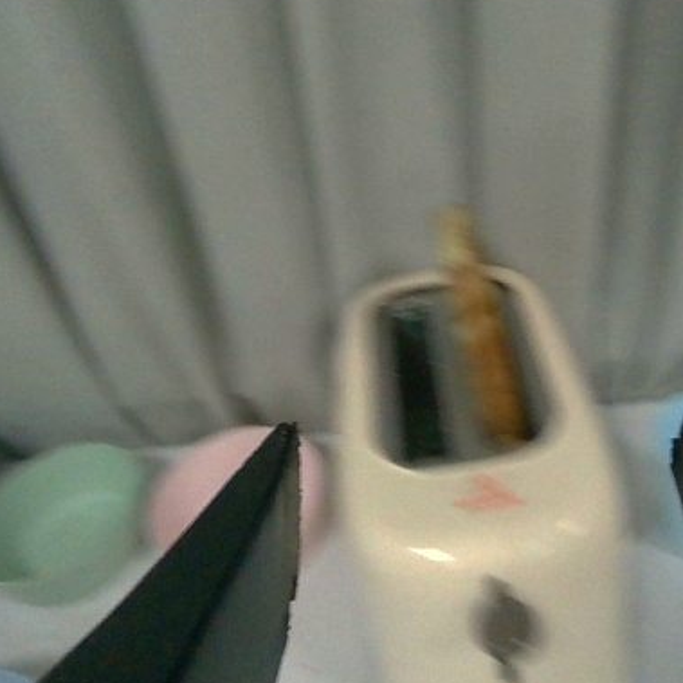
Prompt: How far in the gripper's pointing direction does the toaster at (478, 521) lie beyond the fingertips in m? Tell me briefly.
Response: 0.131 metres in the pointing direction.

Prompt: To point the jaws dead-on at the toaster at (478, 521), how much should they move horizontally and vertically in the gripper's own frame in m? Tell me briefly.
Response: Jog 0.026 metres to the right and 0.172 metres down.

